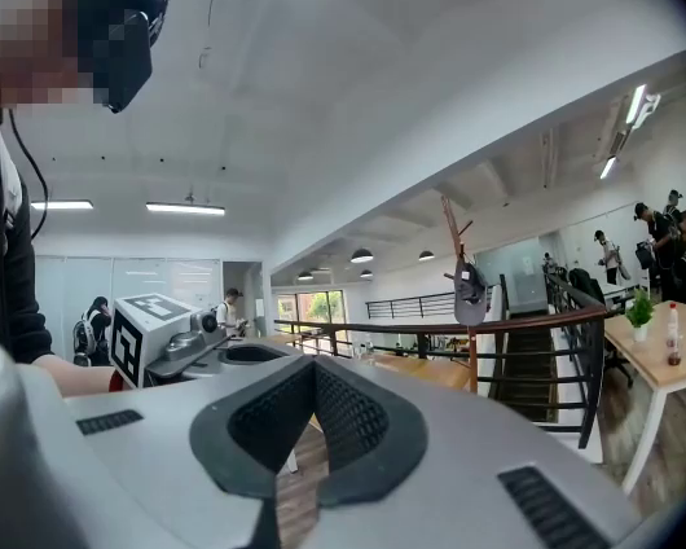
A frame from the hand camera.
Prompt: Determine whether point <238, 122> is positioned farther from the camera than point <229, 394>.
Response: yes

Prompt: Which is closer: point <497, 303>, point <203, 145>?
Response: Point <497, 303> and point <203, 145> differ in depth, and the closer of them is point <203, 145>.

Prompt: Of point <436, 266> and point <331, 240>, which lies nearer to the camera?
Response: Out of point <436, 266> and point <331, 240>, closest to the camera is point <331, 240>.

